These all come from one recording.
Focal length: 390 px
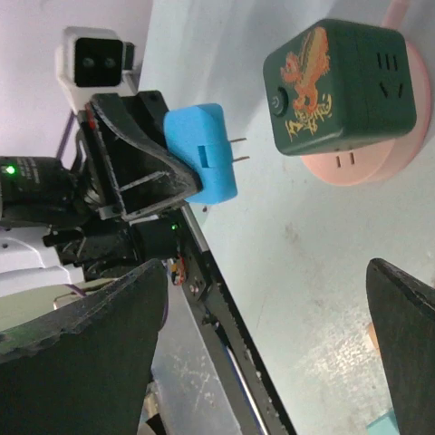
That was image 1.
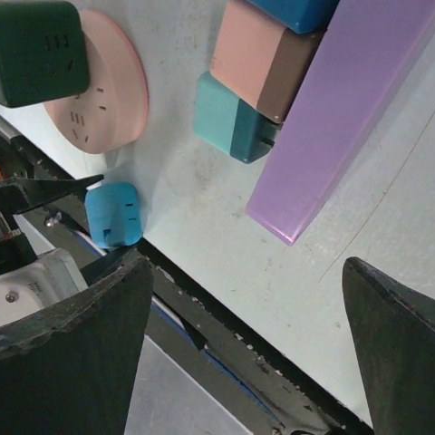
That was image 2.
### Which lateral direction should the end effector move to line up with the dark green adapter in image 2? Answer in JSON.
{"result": "left"}

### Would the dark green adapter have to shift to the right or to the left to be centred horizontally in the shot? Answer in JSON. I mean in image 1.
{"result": "left"}

